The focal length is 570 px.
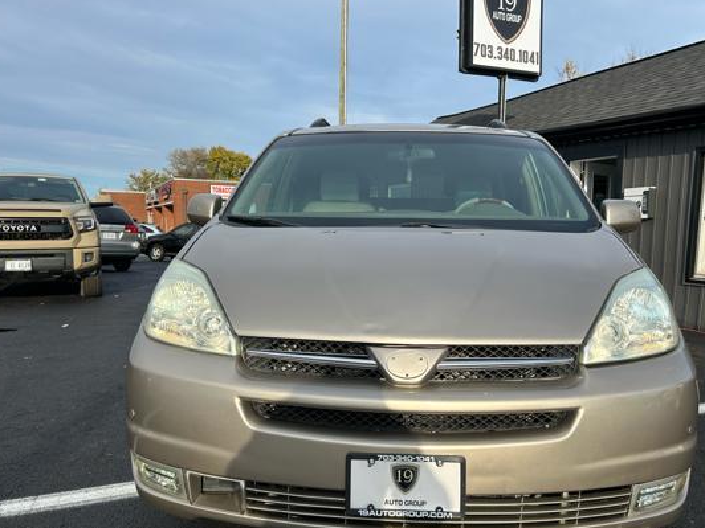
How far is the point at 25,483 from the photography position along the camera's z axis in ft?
8.97

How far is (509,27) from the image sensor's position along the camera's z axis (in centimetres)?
1023

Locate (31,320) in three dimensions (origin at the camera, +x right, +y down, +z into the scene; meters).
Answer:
(-4.00, 0.71, 7.21)

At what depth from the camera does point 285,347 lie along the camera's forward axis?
67.2 inches

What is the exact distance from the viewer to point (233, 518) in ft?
5.53

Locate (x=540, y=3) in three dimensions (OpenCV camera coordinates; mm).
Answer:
(3343, -4644, 10276)

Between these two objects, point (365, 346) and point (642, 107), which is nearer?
point (365, 346)

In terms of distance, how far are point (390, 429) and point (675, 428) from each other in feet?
2.80

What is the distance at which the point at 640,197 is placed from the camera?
835 cm

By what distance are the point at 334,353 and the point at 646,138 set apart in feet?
27.2

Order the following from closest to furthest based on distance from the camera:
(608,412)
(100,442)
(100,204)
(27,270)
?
(608,412), (100,442), (27,270), (100,204)

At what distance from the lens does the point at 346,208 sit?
8.83ft

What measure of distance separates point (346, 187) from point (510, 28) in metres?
8.82

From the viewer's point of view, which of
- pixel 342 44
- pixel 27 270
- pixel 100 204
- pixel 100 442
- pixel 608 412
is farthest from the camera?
pixel 342 44

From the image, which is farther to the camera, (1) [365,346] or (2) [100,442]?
(2) [100,442]

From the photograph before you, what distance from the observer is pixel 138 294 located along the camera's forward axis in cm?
1005

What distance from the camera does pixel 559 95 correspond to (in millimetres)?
12261

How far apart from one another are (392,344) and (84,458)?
221 centimetres

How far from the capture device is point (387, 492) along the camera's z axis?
156 cm

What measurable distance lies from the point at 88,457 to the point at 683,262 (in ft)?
25.5

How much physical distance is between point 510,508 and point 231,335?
964mm

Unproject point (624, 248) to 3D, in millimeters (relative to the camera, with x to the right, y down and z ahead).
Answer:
(1032, -60, 2147)

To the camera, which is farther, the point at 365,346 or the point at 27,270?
the point at 27,270
